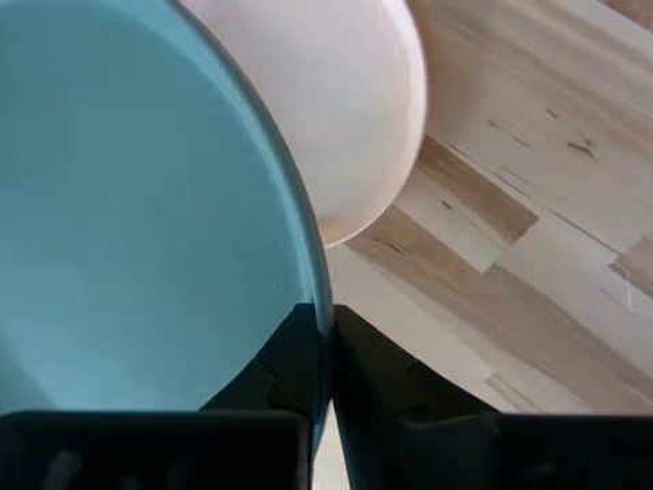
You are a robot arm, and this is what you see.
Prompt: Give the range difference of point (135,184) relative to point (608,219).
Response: about -0.109 m

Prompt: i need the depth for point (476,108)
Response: about 0.238 m

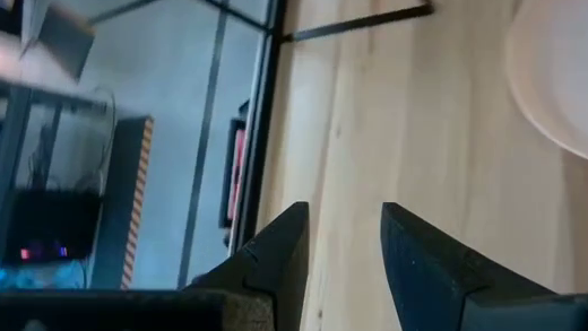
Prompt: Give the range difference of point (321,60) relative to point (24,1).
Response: about -3.400 m

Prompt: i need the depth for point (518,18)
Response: about 0.301 m

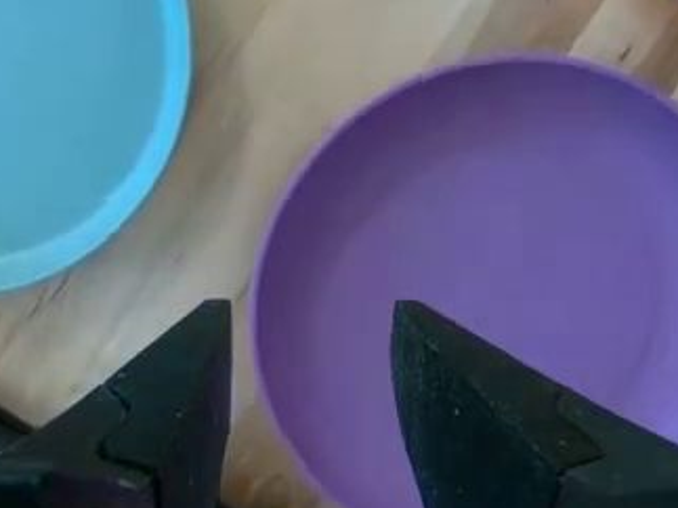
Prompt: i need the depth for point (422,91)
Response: about 0.249 m

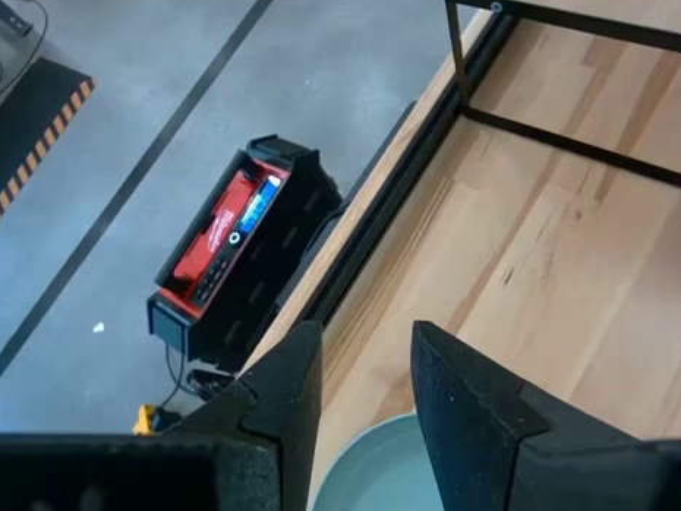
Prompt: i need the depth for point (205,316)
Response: about 0.992 m

